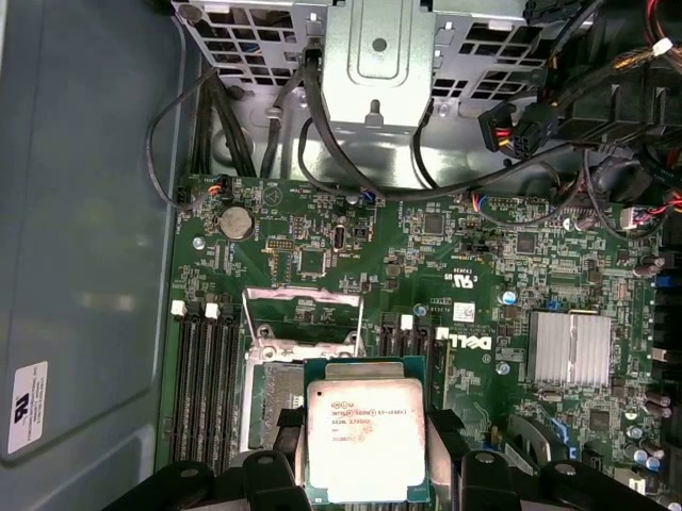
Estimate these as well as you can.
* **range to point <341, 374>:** 0.154 metres
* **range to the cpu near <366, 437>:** 0.147 metres
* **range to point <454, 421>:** 0.137 metres
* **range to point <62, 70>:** 0.156 metres
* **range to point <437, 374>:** 0.259 metres
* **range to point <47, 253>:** 0.156 metres
